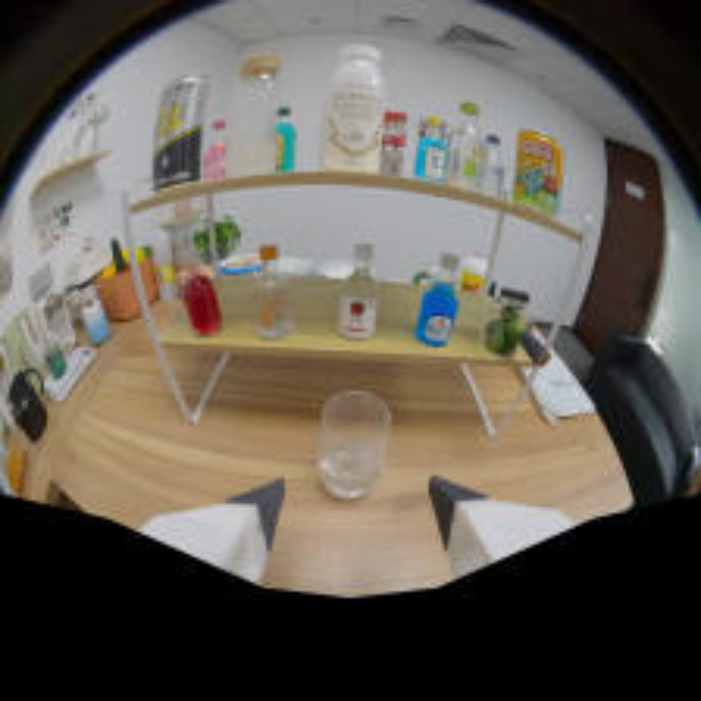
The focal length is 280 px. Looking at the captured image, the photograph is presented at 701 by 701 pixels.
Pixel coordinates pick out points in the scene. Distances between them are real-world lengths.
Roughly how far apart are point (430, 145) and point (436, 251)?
1.89m

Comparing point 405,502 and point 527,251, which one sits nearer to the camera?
point 405,502

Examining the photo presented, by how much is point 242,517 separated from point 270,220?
2116 mm

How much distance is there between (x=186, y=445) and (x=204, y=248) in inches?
49.26

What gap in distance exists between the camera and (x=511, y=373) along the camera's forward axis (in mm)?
515

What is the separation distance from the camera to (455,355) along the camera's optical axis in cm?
28.3

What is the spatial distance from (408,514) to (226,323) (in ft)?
1.05

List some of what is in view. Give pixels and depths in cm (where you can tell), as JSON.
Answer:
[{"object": "red label", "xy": [358, 298], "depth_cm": 26.1}, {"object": "dark green bottle", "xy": [505, 330], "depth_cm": 26.9}, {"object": "black chair", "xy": [649, 414]}, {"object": "black-and-yellow can", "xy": [179, 136]}, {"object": "blue bottle", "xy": [439, 311], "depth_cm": 26.7}, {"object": "large white jar", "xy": [355, 111]}]

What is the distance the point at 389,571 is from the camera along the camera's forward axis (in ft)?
0.74

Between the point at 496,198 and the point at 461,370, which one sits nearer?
the point at 496,198

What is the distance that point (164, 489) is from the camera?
0.27 metres

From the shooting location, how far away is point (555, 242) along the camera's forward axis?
1803 millimetres

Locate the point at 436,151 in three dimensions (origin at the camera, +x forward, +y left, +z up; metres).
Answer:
(0.247, -0.102, 0.239)

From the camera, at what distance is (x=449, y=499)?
9.8 centimetres

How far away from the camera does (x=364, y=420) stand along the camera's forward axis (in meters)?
0.29

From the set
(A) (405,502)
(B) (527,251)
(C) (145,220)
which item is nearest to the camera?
(A) (405,502)

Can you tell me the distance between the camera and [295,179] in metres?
0.18

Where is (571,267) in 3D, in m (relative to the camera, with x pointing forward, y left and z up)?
(1.925, -2.180, 0.841)
